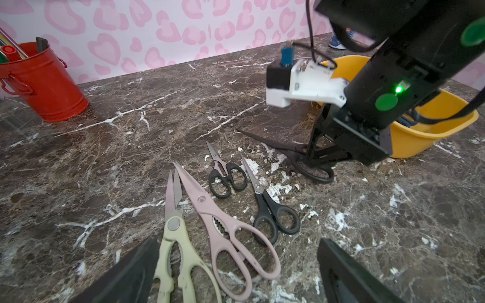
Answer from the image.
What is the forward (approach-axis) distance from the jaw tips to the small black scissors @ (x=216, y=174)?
approximately 16.2 centimeters
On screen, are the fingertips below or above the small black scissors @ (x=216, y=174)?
below
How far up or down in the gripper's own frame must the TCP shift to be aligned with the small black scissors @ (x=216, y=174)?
down 6.4 centimeters
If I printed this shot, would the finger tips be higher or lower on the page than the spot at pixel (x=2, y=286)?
higher
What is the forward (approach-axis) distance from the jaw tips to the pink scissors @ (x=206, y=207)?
approximately 11.3 centimeters
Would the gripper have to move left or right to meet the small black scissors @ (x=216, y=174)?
left
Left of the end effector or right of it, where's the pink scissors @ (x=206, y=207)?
left
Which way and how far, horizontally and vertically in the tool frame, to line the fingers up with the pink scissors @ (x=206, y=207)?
left 4.3 centimeters; down 8.3 centimeters
